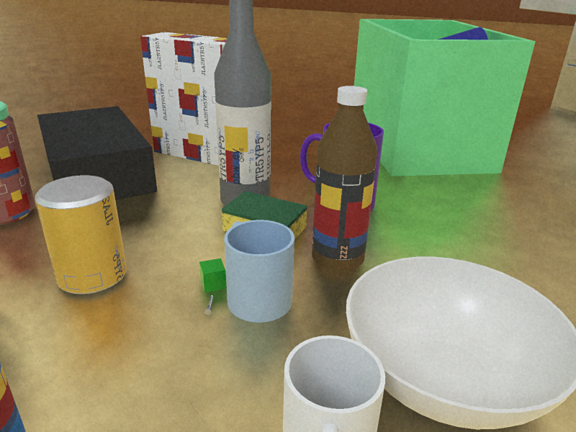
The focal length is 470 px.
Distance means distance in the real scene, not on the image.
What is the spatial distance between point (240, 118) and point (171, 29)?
209.4cm

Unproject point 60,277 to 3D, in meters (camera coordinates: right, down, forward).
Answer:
(-0.240, 0.065, 0.492)

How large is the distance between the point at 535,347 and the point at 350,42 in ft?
6.510

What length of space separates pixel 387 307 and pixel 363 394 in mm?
121

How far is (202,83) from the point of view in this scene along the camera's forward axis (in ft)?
2.513

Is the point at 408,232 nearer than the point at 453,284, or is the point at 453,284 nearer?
the point at 453,284

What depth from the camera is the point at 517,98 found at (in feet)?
2.495

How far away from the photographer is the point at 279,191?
0.739m

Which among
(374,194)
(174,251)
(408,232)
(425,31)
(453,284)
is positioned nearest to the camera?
(453,284)

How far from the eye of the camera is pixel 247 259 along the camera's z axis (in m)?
0.434

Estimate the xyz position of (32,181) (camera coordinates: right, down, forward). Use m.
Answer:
(-0.411, -0.056, 0.751)

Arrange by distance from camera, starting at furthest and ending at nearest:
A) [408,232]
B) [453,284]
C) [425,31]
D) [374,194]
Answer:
[425,31]
[374,194]
[408,232]
[453,284]

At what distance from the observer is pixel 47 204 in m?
0.450

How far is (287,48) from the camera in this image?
6.485 feet

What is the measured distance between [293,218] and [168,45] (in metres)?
0.387

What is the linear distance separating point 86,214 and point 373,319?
0.295 metres

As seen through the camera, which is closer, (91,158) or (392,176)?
(91,158)

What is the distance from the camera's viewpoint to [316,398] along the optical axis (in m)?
0.369

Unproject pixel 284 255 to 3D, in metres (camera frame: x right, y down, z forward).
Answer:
(-0.004, 0.038, 0.443)

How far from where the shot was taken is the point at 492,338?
1.428 ft

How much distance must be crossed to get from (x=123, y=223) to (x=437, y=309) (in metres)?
0.419

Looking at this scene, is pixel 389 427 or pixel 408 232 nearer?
pixel 389 427

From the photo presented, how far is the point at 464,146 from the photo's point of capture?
2.595 ft
